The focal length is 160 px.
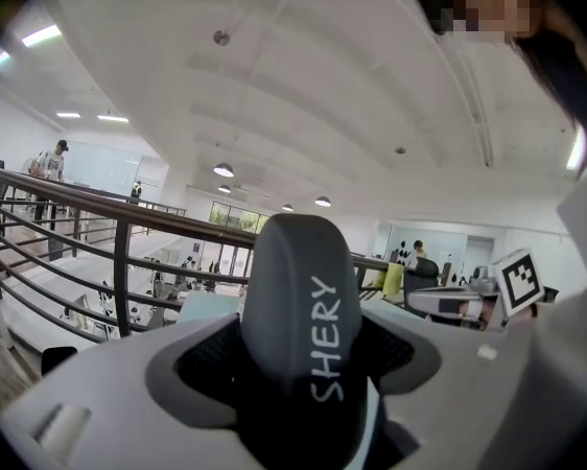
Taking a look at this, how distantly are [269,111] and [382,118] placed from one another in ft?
7.768

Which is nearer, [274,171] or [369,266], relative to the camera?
[369,266]

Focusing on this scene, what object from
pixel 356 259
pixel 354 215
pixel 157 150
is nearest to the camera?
pixel 356 259

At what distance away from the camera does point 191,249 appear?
20.006 ft

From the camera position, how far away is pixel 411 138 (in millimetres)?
2474

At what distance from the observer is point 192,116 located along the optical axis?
3.149 metres

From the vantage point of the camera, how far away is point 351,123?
279.3 centimetres

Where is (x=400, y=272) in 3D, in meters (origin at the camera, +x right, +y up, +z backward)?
(0.960, -0.334, -1.231)

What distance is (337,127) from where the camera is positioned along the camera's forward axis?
3.037 meters

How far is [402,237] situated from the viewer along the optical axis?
466.4 cm

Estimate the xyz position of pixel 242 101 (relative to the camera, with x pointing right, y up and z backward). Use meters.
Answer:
(-1.112, 2.917, -2.744)

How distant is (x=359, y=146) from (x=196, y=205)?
614.2 centimetres

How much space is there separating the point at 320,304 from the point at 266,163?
18.397ft

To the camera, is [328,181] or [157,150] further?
[328,181]

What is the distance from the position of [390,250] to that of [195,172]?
772.4cm

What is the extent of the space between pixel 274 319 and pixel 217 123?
16.326 ft

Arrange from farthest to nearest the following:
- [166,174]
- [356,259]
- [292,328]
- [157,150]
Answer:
[166,174]
[157,150]
[356,259]
[292,328]

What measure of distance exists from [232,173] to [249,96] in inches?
72.32

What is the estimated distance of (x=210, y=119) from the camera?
3.305 meters

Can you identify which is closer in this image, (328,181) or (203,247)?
(328,181)

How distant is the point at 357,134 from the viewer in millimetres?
3022

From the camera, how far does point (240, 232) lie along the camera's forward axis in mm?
672

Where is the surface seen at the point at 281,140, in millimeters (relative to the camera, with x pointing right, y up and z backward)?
(-329, 2573, -3892)
